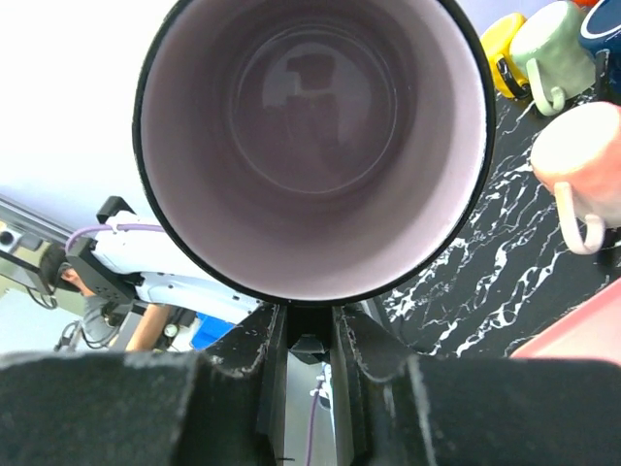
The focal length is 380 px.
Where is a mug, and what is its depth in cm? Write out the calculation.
Pixel: (576, 150)
Edge pixels: (575, 107), (575, 252)
Size in pixels = 252 - 107 = 145 px
True size: about 13.2 cm
Distance = focal length * true size / size in pixels = 380 * 13.2 / 145 = 34.6 cm
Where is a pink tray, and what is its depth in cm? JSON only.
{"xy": [587, 334], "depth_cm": 32.3}
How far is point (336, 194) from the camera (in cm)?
13.8
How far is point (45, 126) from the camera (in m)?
0.670
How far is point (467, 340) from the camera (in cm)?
43.0
